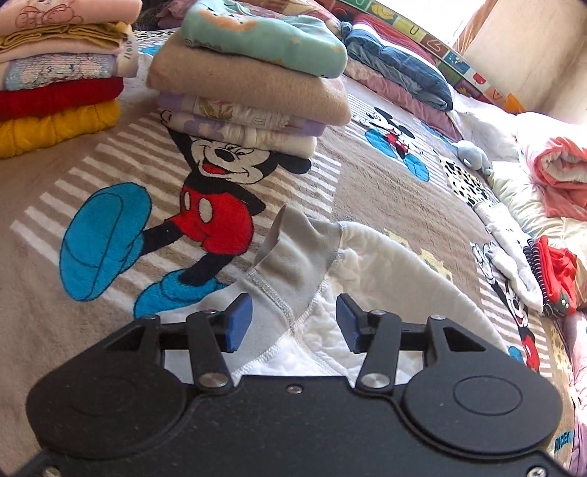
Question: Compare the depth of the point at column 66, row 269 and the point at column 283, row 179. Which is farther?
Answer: point at column 283, row 179

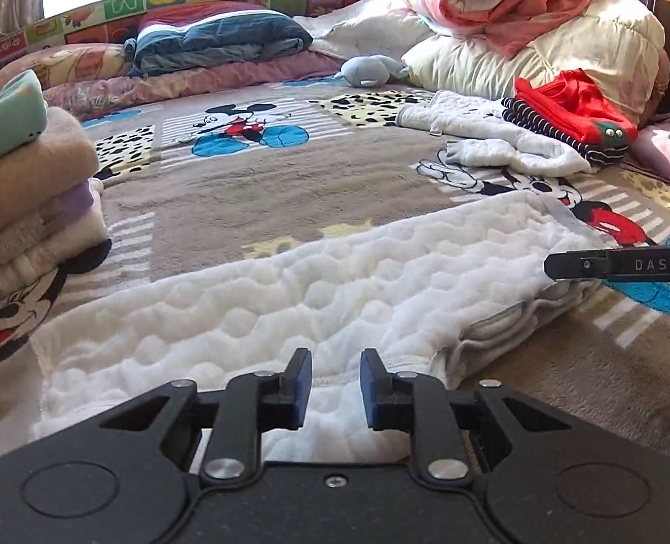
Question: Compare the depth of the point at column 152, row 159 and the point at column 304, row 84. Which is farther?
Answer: point at column 304, row 84

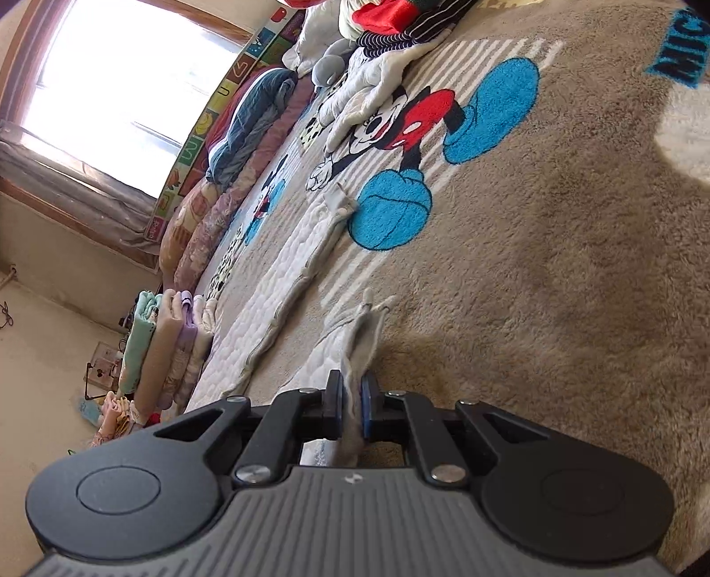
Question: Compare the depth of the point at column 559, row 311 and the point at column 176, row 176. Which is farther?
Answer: point at column 176, row 176

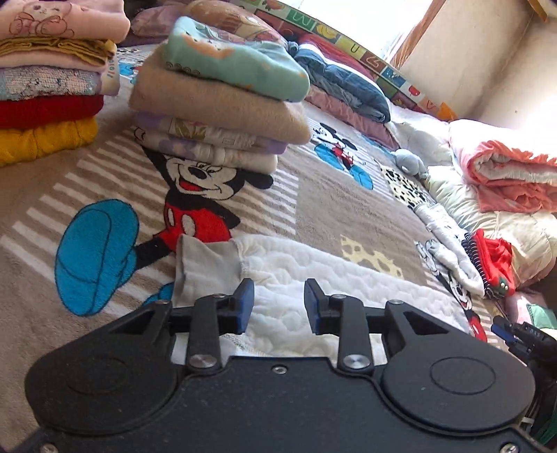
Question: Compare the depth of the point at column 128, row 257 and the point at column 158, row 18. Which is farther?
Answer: point at column 158, row 18

